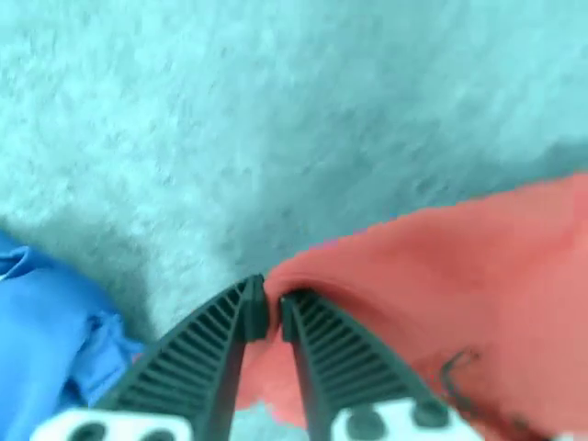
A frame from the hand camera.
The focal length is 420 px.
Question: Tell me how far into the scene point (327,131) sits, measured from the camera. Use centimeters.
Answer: 18.0 cm or so.

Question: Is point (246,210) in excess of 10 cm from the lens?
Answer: yes

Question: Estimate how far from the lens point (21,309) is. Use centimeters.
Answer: Depth: 16.9 cm.

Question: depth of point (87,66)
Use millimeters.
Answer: Close to 181 mm.

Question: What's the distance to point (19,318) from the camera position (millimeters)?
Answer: It's about 168 mm away.

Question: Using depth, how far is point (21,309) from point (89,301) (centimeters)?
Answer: About 2.5 cm.

